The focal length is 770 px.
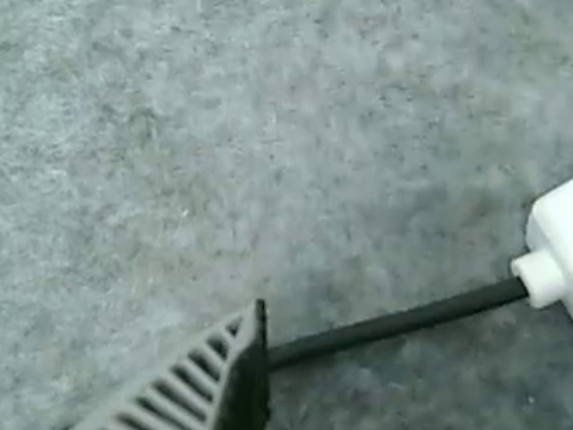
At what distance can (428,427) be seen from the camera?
0.143m

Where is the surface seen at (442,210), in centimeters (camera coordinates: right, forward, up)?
(3.3, 15.9, 0.1)

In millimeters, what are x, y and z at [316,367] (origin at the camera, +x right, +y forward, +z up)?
(6, 151, -30)

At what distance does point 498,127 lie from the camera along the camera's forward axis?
164mm

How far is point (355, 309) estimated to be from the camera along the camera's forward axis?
6.06 inches

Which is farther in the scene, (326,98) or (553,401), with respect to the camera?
(326,98)

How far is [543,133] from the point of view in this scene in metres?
0.162

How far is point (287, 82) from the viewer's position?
17.7 centimetres

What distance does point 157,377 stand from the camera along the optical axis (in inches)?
4.21

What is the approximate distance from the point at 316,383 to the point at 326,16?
3.42 inches

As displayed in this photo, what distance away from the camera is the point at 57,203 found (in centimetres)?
17.4

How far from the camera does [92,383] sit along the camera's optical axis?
0.157m

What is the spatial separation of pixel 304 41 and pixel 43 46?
0.209 feet

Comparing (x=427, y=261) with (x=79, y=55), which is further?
(x=79, y=55)

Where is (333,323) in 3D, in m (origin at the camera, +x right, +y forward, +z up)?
(0.009, 0.154, -0.022)

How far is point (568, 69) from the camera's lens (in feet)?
0.549

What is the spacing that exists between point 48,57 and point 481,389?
0.127 m

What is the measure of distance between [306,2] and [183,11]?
30 mm

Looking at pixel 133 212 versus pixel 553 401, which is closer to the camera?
pixel 553 401

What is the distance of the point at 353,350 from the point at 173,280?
41 mm
